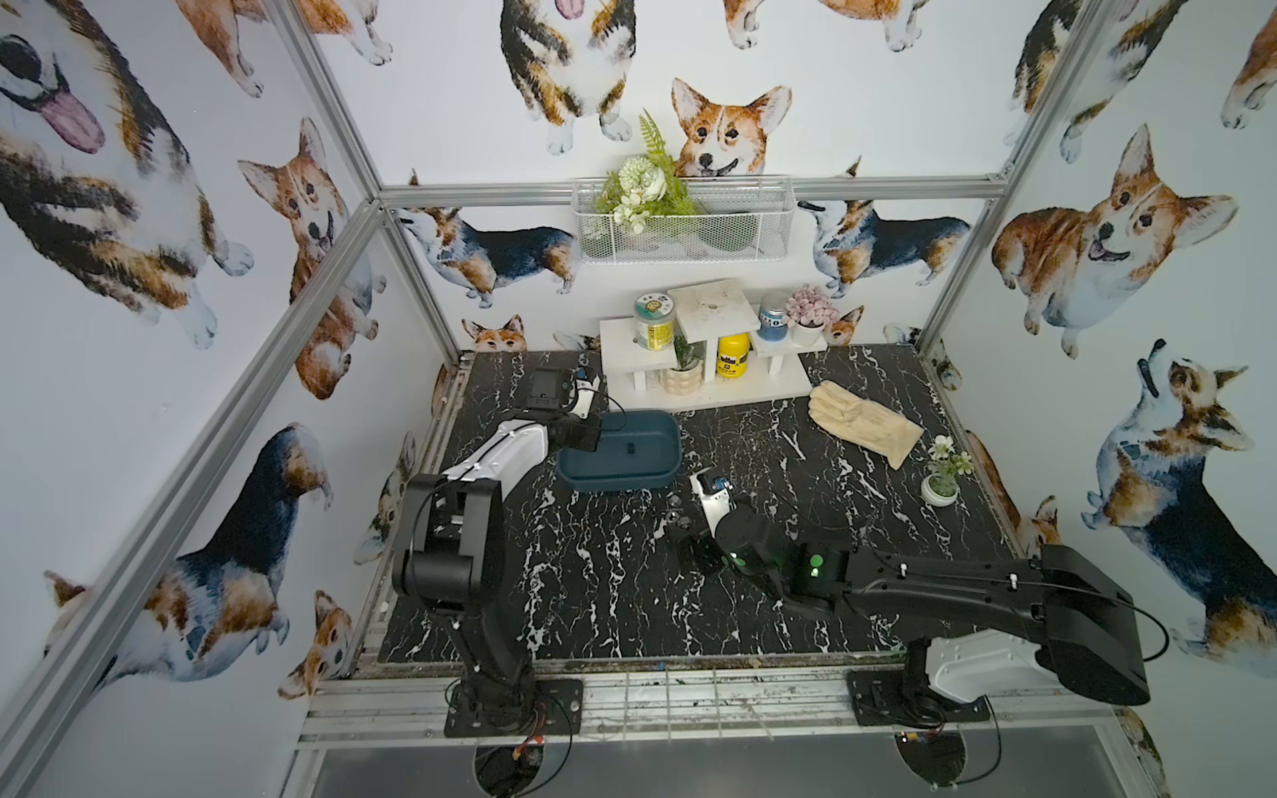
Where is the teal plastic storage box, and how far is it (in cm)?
(642, 451), 105.4 cm
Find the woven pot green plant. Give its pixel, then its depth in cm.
(686, 378), 108.1 cm
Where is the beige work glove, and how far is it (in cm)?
(878, 429), 108.4 cm
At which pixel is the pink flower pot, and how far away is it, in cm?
(807, 313), 94.6 cm
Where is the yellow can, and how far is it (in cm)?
(734, 350), 109.5 cm
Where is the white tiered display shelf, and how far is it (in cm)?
(718, 352), 109.8 cm
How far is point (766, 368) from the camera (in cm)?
117.7
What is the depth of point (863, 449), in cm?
104.9
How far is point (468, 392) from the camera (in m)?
1.17
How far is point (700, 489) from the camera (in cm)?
68.8
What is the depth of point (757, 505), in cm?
97.1
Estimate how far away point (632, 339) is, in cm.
103.8
